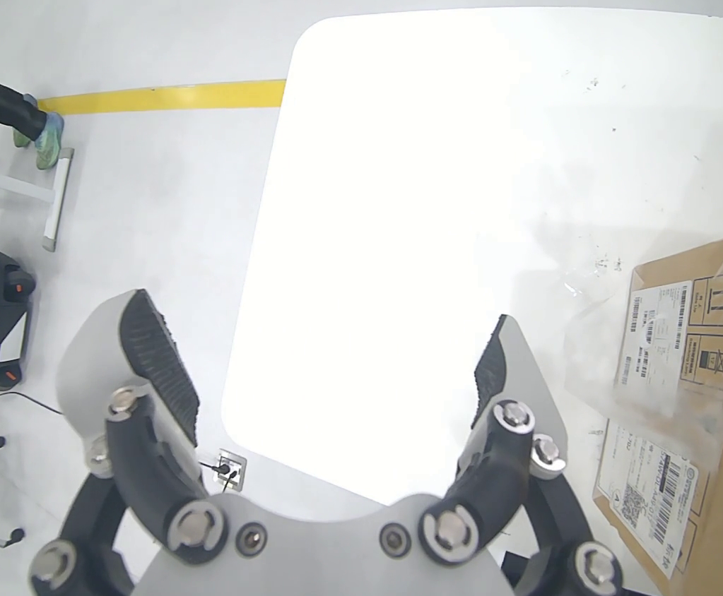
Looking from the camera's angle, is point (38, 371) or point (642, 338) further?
point (38, 371)

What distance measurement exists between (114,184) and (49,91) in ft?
2.547

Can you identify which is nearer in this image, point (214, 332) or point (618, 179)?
point (618, 179)

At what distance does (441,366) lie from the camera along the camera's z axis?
1.261ft

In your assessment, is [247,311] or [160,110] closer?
[247,311]

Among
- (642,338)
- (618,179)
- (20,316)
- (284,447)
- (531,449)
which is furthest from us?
(20,316)

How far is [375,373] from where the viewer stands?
39.9 centimetres

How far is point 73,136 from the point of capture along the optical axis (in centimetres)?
138.8

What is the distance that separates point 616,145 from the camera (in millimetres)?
355

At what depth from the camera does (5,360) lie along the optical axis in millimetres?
1283

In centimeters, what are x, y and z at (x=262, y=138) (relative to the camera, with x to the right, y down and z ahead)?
(-34.9, -56.8, 116.4)

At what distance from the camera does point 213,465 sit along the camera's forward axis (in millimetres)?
1102

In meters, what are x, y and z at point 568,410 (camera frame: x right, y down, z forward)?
(0.210, 0.115, 0.355)

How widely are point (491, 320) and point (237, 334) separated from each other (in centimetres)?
31.6

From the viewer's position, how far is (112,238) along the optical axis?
1.294 meters

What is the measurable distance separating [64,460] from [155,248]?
3.374 feet

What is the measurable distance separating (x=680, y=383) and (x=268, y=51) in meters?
1.460

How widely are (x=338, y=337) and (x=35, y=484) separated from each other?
1911 millimetres

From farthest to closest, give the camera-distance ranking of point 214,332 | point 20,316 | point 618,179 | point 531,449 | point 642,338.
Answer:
point 20,316 → point 214,332 → point 618,179 → point 642,338 → point 531,449

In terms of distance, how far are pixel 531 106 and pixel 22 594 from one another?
265.0cm

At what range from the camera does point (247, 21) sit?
1217 mm

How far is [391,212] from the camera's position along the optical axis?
15.98 inches

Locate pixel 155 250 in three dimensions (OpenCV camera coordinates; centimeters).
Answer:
(-80.1, -18.8, 123.6)
